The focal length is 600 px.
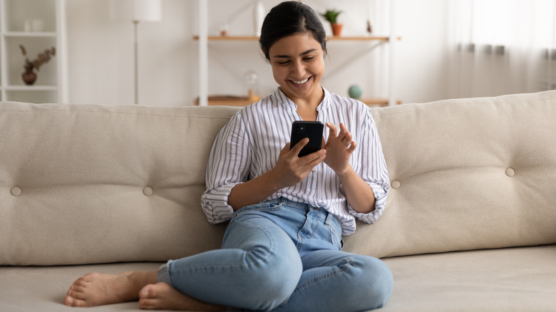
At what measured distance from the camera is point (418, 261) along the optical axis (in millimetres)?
1619

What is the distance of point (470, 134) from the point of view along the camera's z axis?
5.64 feet

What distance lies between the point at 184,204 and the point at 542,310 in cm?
91

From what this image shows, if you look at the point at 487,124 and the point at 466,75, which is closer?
the point at 487,124

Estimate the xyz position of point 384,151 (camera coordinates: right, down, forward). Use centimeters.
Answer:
(30, -1, 170)

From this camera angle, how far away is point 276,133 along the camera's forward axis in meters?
1.60

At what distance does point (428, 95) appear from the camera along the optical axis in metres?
4.78

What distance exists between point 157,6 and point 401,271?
324 centimetres

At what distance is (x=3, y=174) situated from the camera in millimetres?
1576

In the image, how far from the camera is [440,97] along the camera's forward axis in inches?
189

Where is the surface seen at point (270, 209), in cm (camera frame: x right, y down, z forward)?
(-2, 14, 151)

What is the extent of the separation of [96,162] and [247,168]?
40 centimetres

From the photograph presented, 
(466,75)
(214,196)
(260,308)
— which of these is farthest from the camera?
(466,75)

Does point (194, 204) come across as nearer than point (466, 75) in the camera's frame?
Yes

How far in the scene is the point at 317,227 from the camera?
1.49m

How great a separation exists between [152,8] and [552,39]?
2591 millimetres

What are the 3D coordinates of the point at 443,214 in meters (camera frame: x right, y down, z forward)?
(0.46, 0.16, 1.66)

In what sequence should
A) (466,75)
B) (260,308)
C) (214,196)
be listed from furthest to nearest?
(466,75), (214,196), (260,308)

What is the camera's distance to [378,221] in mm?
1639

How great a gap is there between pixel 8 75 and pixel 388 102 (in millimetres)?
2745

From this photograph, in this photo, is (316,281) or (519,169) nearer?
(316,281)

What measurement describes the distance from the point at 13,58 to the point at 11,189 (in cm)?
304

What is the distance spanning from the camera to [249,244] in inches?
50.8
